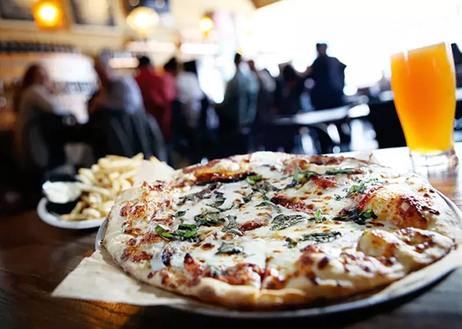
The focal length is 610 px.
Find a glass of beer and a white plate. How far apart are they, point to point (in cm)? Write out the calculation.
Glass of beer: at (427, 103), depth ≈ 74.8 cm
White plate: at (64, 223), depth ≈ 74.1 cm
Gap in the image plane ≈ 46.7 cm
Depth gap = 74.8 - 74.1 = 0.7 cm
Straight-line distance = sqrt(gap in the image plane^2 + depth gap^2) = sqrt(46.7^2 + 0.7^2) = 46.7 cm
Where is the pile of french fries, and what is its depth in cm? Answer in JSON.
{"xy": [104, 185], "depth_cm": 83.0}
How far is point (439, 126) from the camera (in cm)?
74.6
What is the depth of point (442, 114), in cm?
74.6
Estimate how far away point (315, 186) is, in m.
0.667
